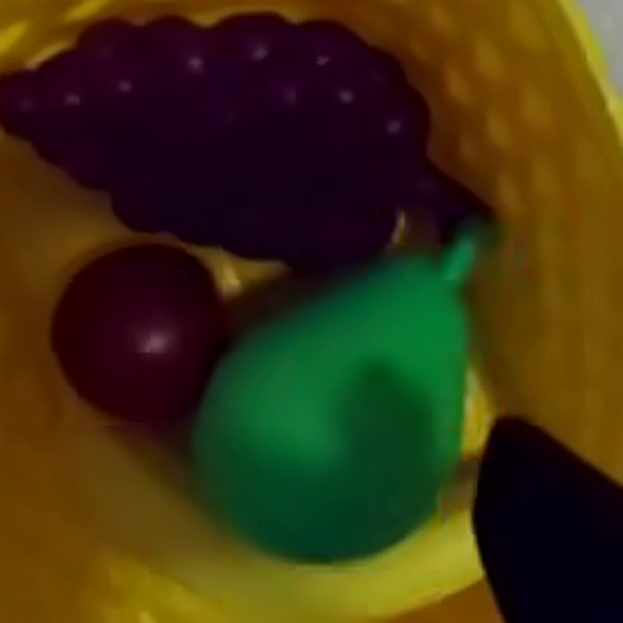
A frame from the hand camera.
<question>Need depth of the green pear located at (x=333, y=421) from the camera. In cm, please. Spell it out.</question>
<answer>twenty-one centimetres</answer>
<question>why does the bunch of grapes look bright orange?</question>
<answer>the grapes aren't orange, they're dark purple.</answer>
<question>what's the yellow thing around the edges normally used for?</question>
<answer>holding and carrying things</answer>
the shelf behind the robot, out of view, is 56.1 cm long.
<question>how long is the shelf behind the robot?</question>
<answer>56.1 cm</answer>
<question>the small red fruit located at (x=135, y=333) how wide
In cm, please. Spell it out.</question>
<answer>four centimetres</answer>
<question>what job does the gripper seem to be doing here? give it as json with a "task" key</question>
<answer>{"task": "picking up or placing fruit in a basket"}</answer>
